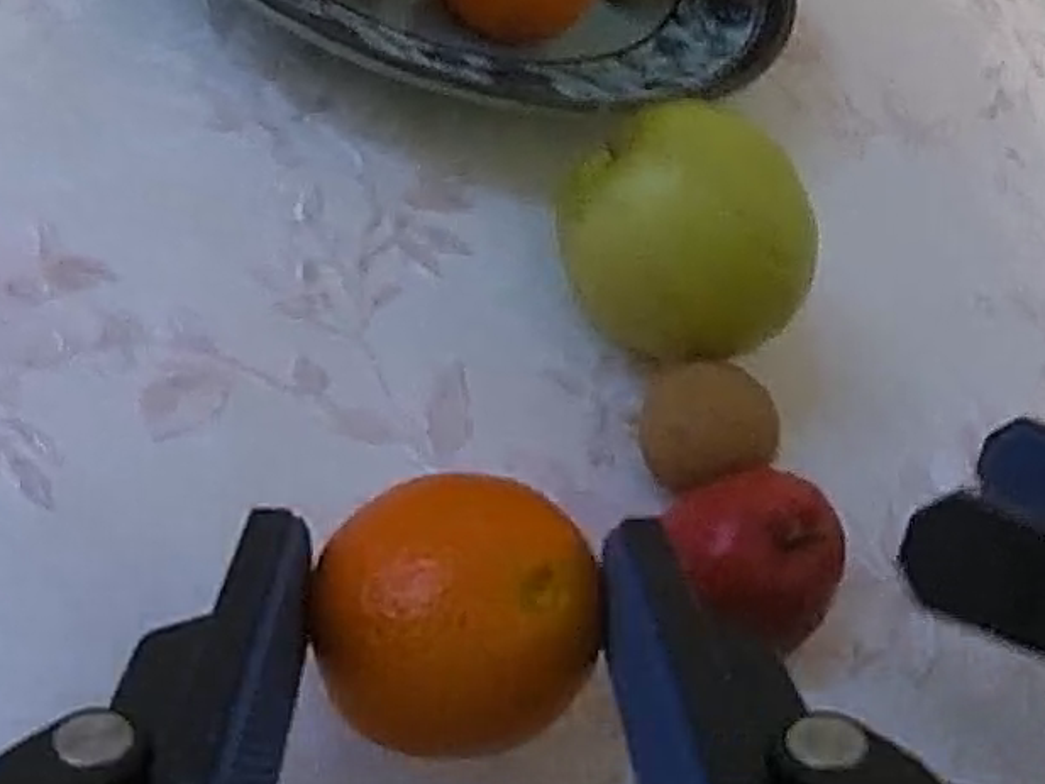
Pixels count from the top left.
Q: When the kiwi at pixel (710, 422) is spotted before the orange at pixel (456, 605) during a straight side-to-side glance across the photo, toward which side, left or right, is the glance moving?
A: left
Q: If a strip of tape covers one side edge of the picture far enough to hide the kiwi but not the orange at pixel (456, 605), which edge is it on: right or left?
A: right
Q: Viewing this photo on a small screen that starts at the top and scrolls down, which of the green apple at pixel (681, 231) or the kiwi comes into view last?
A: the kiwi
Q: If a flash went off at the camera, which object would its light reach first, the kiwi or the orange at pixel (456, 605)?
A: the orange
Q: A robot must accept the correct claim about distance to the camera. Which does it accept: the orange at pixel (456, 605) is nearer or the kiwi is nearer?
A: the orange is nearer
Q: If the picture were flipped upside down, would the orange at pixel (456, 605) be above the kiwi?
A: yes
